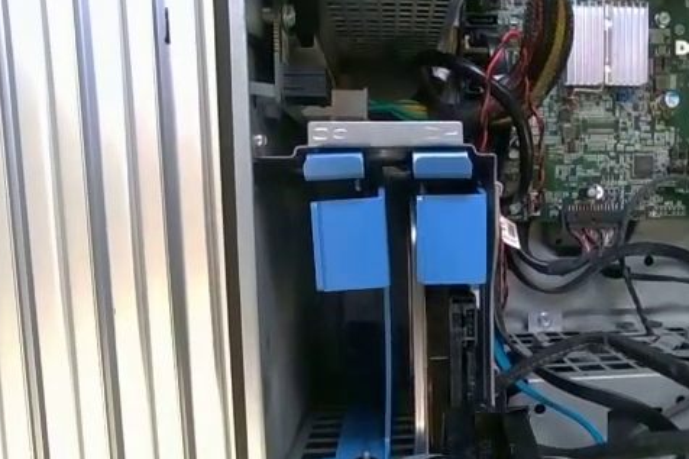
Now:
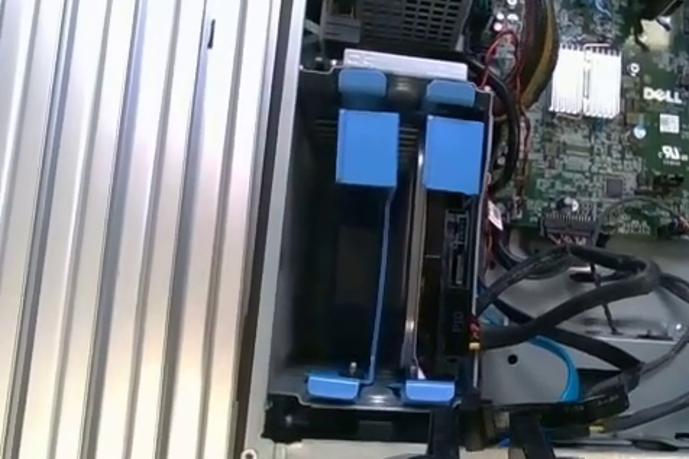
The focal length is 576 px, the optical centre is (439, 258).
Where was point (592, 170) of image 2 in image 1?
[618, 148]
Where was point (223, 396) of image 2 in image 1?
hidden
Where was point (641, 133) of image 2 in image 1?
[674, 101]
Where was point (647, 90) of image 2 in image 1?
[680, 44]
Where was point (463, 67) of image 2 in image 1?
[458, 123]
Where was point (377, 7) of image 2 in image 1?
[346, 6]
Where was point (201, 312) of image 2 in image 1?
[206, 343]
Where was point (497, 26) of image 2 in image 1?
out of view
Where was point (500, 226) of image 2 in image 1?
[516, 241]
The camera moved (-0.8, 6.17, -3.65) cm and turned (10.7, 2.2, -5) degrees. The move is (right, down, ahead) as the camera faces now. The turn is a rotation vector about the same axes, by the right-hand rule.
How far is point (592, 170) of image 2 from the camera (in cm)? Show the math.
In image 1: (618, 148)
Lens distortion: small
Without the rotation = (618, 148) rotated by (-10.7, -2.2, 5) degrees = (595, 272)
Parallax in y = 272 − 170 = 102 px
Pixels from centre = 272 − 258 = 14 px
Depth = (focal length × move down − pixels from centre × move ahead) / parallax = (576 × 6.17 − 14 × (-3.65)) / 102 = (3553.92 − (-51.1)) / 102 = 3605.02 / 102 = 35.3 cm
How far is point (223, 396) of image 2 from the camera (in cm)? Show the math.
In image 1: hidden, so can't triangulate
Estimated depth ≈ 33.2 cm
